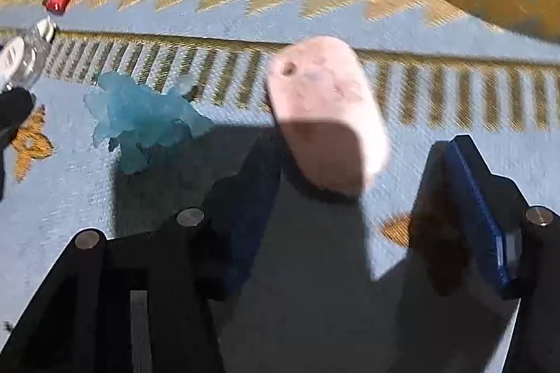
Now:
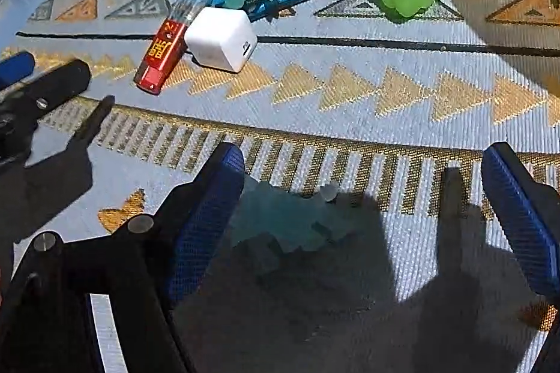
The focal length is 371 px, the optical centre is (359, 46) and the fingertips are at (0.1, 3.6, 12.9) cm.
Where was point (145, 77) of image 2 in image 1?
out of view
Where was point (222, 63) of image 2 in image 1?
out of view
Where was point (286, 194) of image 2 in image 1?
[156, 94]
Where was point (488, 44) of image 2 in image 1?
out of view
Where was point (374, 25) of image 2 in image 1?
out of view
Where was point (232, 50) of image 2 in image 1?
out of view
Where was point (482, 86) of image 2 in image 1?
out of view
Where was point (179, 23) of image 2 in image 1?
out of view
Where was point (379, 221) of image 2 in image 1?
[240, 119]
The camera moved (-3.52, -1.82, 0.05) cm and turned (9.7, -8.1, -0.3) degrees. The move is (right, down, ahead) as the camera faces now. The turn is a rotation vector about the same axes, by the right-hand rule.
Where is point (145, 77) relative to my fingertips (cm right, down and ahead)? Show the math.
Same point in image 1: out of view, so can't triangulate
Depth by eye ~ 19.3 cm
Right of the camera ~ -12.7 cm
Down from the camera ~ 1.8 cm
From the fingertips = (right, down, depth) - fingertips = (-12.7, 1.8, 19.3) - (0.1, 3.6, 12.9) = (-12.8, -1.8, 6.4) cm
Between the fingers? no
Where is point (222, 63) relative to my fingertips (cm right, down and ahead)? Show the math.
Same point in image 1: out of view, so can't triangulate
Depth by eye ~ 19.3 cm
Right of the camera ~ -7.5 cm
Down from the camera ~ 0.9 cm
From the fingertips = (right, down, depth) - fingertips = (-7.5, 0.9, 19.3) - (0.1, 3.6, 12.9) = (-7.6, -2.7, 6.4) cm
Between the fingers? no
